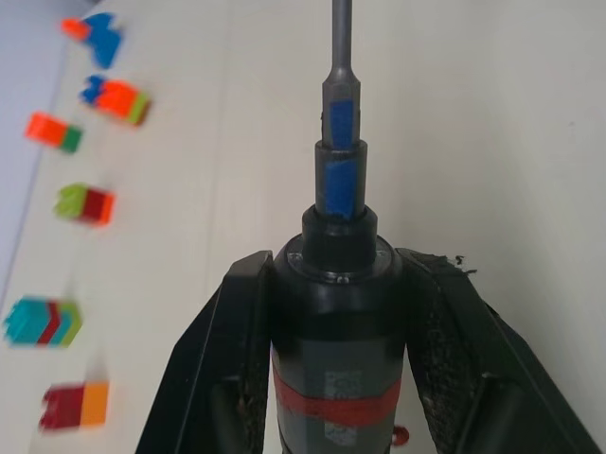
If you stretched a string from point (185, 370) straight to point (543, 331), how long would it be? A rough figure will do. Say it as you would aloud.
Answer:
One hundred thirty-nine millimetres.
Which one is more distant from the lens: point (223, 339) or point (73, 434)?
Answer:
Point (73, 434).
I need the actual distance from point (446, 350) to point (223, 339), not the on-screen one. A rough figure will do. Say it as you would aloud.
Answer:
Forty millimetres.
Say the depth of point (185, 370). A rough figure will do. Say it as you would aloud.
Answer:
Sixty-two millimetres.
Find the depth of point (338, 130). A rough figure will do. Say it as you would aloud.
Answer:
Sixty-nine millimetres.
Tell me how far it is between point (88, 388) and point (73, 434). A rough figure will do. Say it as you would aloud.
Answer:
Fifty-five millimetres.
